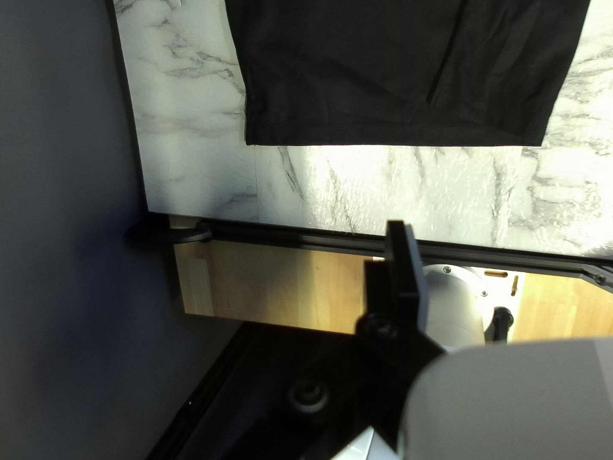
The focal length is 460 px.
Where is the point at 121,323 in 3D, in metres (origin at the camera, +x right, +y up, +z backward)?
(-0.246, -0.125, -0.637)

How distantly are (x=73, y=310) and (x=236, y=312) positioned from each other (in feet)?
0.712

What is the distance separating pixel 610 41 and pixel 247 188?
1.394ft

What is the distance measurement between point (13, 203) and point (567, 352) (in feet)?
1.683

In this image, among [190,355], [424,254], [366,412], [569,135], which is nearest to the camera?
[366,412]

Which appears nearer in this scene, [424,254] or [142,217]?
[424,254]

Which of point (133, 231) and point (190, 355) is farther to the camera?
point (190, 355)

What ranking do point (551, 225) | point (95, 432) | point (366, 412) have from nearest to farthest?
point (366, 412) < point (551, 225) < point (95, 432)

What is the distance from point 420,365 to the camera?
0.087 meters

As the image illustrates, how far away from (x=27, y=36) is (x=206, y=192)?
0.242m

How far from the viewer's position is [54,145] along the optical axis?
1.662 feet

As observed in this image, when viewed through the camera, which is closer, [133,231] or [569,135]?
[569,135]

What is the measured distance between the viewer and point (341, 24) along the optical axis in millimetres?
485

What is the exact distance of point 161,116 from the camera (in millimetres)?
588

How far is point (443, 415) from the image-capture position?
0.212 feet

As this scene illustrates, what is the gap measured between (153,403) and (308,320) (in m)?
0.285

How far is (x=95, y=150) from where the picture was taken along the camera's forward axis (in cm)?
56.3

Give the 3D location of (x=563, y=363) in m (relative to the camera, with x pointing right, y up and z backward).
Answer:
(0.041, -0.021, -0.069)

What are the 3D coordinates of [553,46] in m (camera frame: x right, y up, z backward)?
(0.242, 0.180, -0.435)

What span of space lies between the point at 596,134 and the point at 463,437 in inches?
19.68

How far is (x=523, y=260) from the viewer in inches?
20.58

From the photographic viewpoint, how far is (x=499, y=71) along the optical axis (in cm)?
45.8

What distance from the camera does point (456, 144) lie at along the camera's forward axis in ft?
1.634
